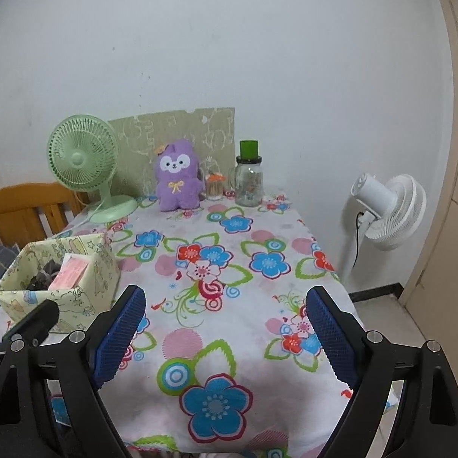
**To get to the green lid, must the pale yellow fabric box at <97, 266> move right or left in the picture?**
right

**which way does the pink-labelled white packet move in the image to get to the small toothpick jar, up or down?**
up

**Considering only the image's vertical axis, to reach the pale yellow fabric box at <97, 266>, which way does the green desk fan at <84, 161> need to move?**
down

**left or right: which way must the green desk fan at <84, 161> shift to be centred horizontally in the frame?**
right

